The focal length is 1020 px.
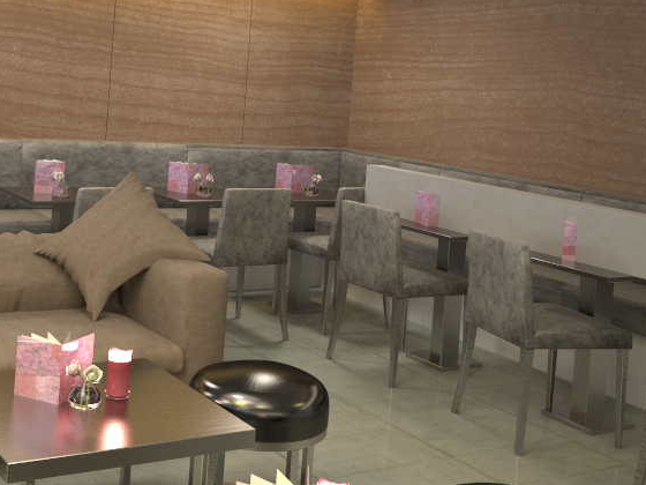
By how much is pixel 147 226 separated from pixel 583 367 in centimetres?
189

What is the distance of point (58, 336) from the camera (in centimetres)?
342

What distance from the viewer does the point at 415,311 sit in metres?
5.86

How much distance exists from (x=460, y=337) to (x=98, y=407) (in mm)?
3135

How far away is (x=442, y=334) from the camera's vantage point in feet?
16.6

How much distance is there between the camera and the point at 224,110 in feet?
21.4

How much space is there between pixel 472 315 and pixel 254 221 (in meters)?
1.26

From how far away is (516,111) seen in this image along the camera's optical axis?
19.2 ft

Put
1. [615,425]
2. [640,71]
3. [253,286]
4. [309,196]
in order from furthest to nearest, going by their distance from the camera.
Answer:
[253,286] > [309,196] > [640,71] > [615,425]

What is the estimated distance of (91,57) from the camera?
19.4 ft

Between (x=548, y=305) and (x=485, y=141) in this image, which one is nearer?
(x=548, y=305)

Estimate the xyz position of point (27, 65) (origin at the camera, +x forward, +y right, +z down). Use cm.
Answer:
(569, -170, -101)

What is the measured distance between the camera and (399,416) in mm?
4264

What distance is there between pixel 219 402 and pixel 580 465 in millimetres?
1589

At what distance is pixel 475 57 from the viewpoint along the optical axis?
19.9 ft

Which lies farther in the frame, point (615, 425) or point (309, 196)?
point (309, 196)

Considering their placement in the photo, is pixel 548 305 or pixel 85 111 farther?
pixel 85 111

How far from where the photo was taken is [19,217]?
5373 mm

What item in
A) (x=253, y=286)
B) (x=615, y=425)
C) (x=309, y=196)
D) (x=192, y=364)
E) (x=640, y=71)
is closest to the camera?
(x=192, y=364)

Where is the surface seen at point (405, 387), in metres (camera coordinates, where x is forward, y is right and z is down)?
(4.65, 0.35, 0.62)

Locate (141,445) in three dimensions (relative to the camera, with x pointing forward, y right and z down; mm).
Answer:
(2534, -440, 483)

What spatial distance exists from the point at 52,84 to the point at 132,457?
3.75 m

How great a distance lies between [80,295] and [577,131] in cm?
293
